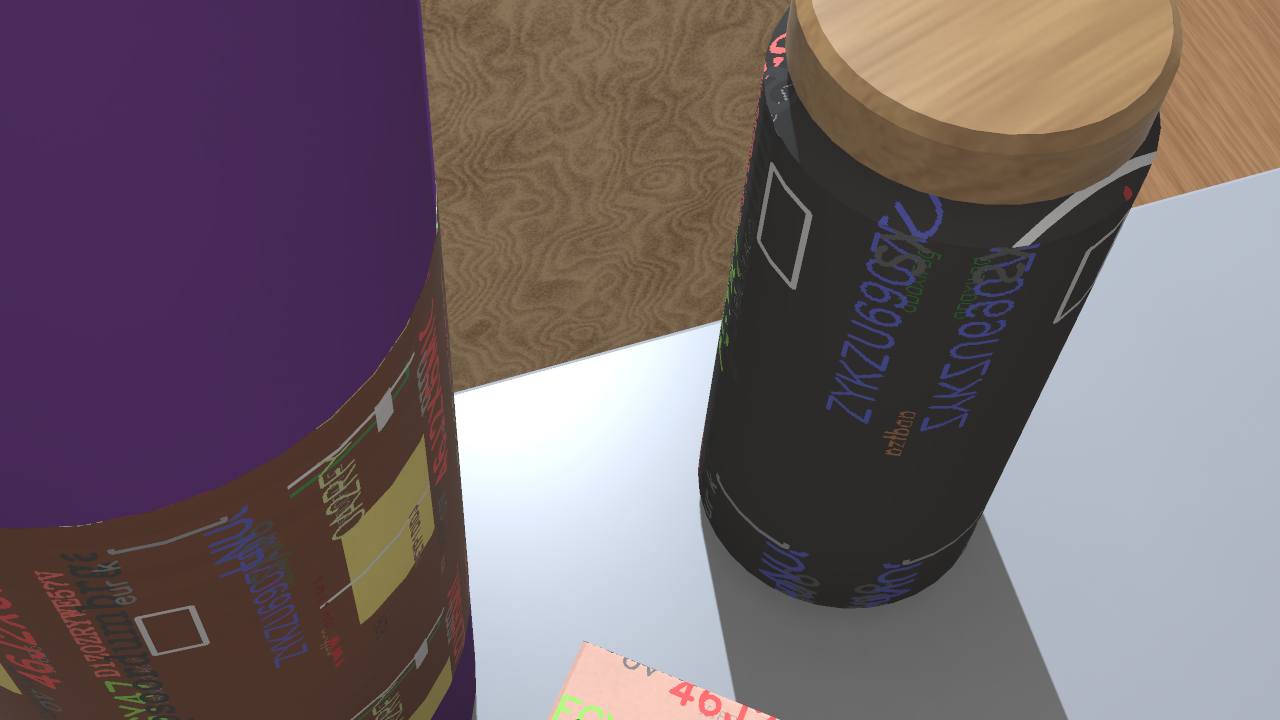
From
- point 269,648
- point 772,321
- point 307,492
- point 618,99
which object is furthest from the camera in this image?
point 618,99

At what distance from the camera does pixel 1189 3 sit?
1.47 meters

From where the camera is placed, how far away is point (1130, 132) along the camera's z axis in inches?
9.06

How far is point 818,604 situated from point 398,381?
16.4 centimetres

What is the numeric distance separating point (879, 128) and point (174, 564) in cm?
11.2

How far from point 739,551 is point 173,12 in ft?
0.77

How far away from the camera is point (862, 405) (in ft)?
0.91

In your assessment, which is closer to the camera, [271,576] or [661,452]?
[271,576]

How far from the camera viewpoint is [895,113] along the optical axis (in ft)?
0.74

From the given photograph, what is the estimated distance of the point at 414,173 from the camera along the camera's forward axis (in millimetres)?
184

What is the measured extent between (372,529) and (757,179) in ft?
0.29

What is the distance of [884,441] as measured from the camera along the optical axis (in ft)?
0.94

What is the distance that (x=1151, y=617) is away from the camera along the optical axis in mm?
352

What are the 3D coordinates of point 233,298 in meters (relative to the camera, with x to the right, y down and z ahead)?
(-0.040, -0.006, 0.160)

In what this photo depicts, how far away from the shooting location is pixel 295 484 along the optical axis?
0.635 feet

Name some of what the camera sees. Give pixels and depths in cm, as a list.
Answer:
- jar [914, 270]: 24.5 cm

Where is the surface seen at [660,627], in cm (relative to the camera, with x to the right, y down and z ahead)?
(0.4, 5.7, 34.5)

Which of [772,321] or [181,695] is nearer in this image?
[181,695]
